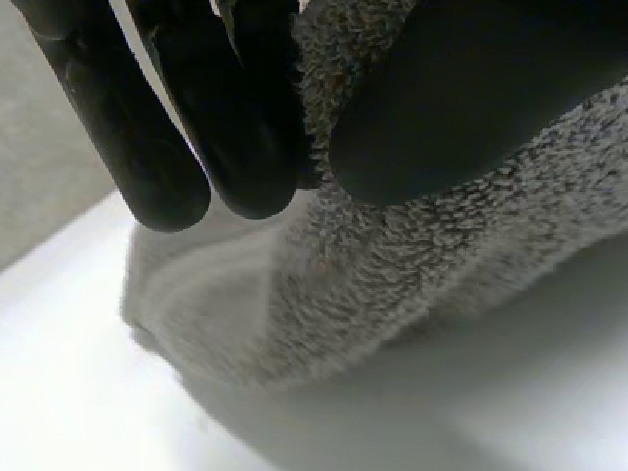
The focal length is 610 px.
The spot at (80,283) appears at a camera distance of 49.9 cm.
The range from the camera to the spot at (80,153) is 70.8 cm.
From the camera's viewpoint, the farther of the spot at (43,340) and the spot at (90,382) is the spot at (43,340).
The distance from the spot at (43,340) to the spot at (90,382) is 11.2 cm.
Checking the spot at (6,410) against the spot at (26,196), the one with less depth is the spot at (6,410).
Relative to the camera, the spot at (14,270) sits at a depth of 65.3 cm.
The straight-line distance between the spot at (6,410) and the spot at (80,283) is 14.2 cm.
